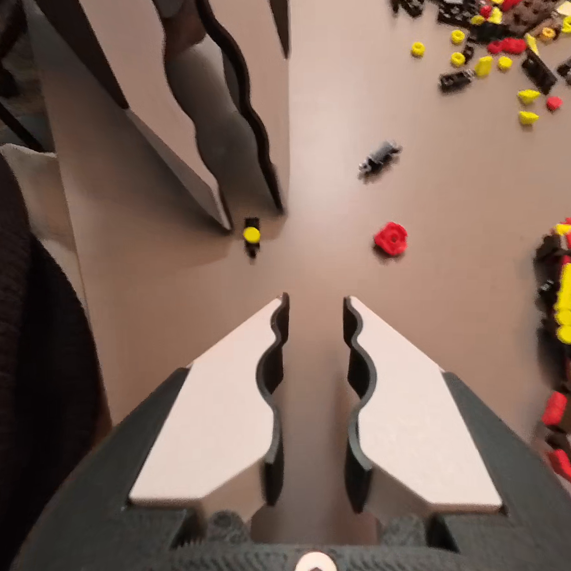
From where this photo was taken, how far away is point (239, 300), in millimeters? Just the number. 185
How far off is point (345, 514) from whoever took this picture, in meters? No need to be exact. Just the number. 0.14
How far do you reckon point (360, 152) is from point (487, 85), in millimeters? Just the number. 101
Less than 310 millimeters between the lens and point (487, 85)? yes
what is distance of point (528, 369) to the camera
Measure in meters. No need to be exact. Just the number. 0.16
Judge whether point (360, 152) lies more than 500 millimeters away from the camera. no
